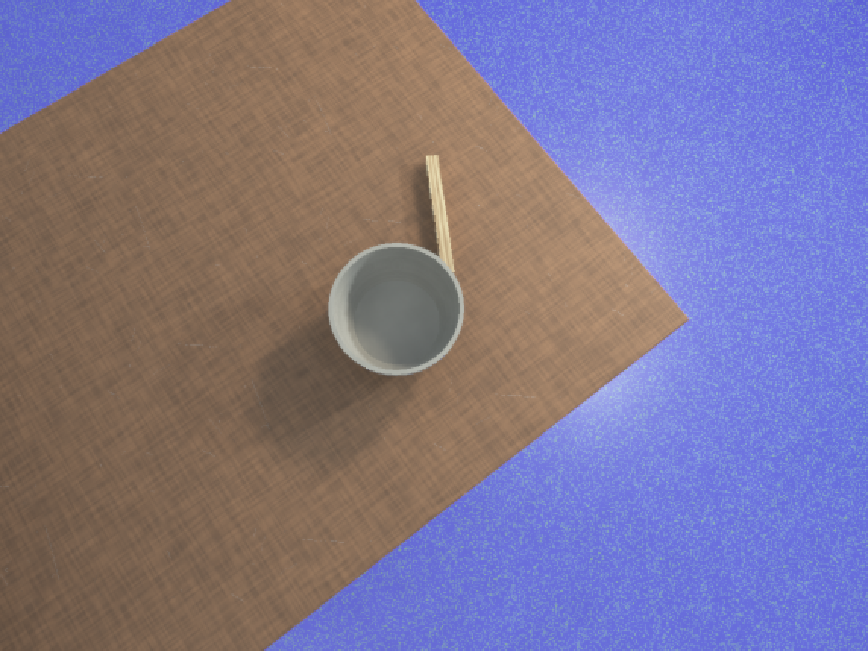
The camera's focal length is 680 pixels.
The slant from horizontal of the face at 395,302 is 0 degrees.
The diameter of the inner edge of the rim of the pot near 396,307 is 118 mm.
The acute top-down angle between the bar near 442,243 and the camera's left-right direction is 83 degrees.
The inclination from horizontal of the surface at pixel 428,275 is 74 degrees.
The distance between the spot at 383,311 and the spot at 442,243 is 94 mm.
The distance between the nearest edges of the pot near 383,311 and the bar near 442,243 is 14 mm.
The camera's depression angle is 77 degrees.
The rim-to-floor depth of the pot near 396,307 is 61 mm.
